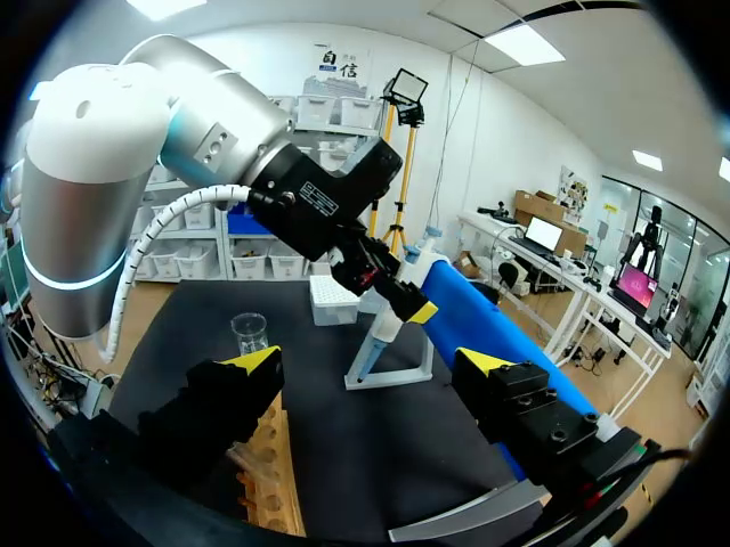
- What's the 3D distance the spot at x=407, y=427 to the white tip box at x=332, y=299?
- Roughly 31.6cm.
- The spot at x=285, y=411 is it farther from camera than the spot at x=212, y=319? Yes or no?
- No.
- Along the viewing direction, how far away is the white tip box at x=332, y=299?
- Roughly 53.0cm.
- For my depth test, please say which of the spot at x=476, y=450 and the spot at x=400, y=128 is the farther object.
- The spot at x=400, y=128.
- How far is the spot at x=407, y=427 from where the picture was taken?
- Roughly 32.0cm.
- In this picture, how far from the camera is the spot at x=397, y=149?
- Roughly 215.8cm.
- Give the 3D distance separating the spot at x=285, y=411 and the spot at x=212, y=319.
- Roughly 31.6cm.
- Estimate how far from the lens the spot at x=416, y=158 is.
- Roughly 227.0cm.
